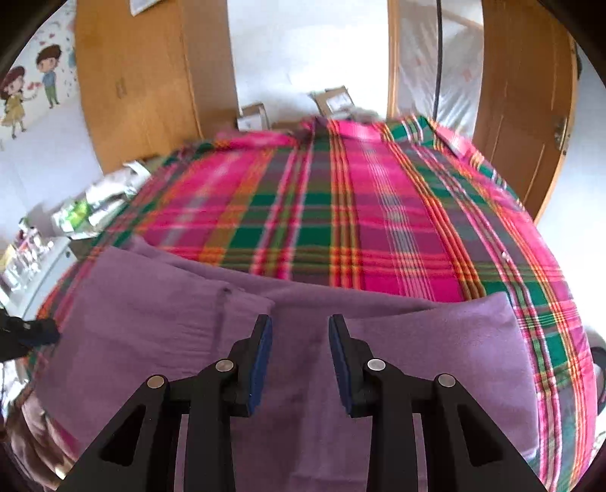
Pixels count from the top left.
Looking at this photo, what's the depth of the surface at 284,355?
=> Approx. 0.145 m
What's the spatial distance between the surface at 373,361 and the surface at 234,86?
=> Approx. 1.606 m
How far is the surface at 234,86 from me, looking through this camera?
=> Approx. 1.124 m
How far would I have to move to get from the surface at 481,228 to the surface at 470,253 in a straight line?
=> Approx. 0.070 m
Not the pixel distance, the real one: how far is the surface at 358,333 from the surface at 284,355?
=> Approx. 0.051 m
